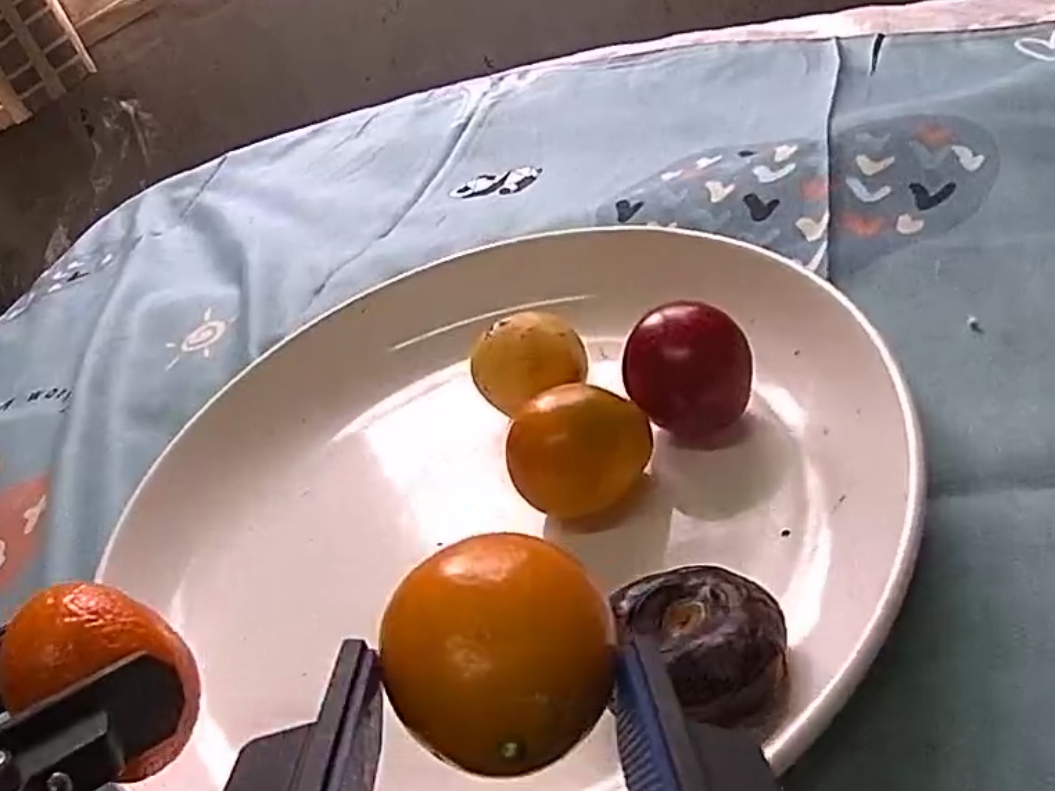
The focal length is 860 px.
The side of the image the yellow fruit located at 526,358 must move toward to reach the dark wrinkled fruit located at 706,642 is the right.
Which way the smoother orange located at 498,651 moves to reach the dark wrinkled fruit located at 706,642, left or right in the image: right.
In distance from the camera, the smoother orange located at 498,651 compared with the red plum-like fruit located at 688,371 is closer.
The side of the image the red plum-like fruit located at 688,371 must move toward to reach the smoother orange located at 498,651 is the left.
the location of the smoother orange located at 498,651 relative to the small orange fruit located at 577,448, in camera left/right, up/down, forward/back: 0.8 inches to the left, 1.1 inches down and 4.9 inches back
